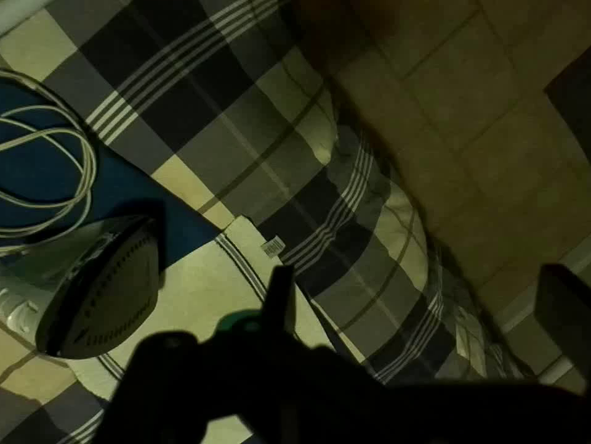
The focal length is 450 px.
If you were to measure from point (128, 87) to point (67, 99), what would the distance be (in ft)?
0.23

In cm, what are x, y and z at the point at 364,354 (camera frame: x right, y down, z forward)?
(11.2, 21.4, 71.8)

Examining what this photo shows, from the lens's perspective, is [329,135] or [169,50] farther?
[329,135]

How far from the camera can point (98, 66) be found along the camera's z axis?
549mm

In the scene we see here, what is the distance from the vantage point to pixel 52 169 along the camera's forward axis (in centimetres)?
56.6

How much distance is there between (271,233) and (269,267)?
0.05 meters

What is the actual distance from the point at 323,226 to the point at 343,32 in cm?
79.7

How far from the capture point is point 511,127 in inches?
55.71

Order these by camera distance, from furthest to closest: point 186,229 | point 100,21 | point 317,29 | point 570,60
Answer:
point 570,60
point 317,29
point 186,229
point 100,21

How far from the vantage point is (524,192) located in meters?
1.51

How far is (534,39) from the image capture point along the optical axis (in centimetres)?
132.4

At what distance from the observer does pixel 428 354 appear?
2.507 feet

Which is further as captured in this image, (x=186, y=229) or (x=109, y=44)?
(x=186, y=229)

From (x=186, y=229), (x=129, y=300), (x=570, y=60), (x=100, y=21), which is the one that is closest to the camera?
(x=129, y=300)

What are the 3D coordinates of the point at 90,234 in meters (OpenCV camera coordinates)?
(-0.239, 0.015, 0.552)

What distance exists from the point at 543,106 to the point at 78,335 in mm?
1491

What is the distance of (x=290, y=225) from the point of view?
641mm

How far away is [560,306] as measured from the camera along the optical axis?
0.454 ft

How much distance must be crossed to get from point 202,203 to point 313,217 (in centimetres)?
15.5

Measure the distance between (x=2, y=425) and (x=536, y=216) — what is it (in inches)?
62.20

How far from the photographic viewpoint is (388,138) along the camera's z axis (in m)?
1.37

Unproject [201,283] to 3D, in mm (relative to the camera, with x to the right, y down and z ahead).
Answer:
(-126, 84, 622)

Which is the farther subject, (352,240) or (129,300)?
(352,240)
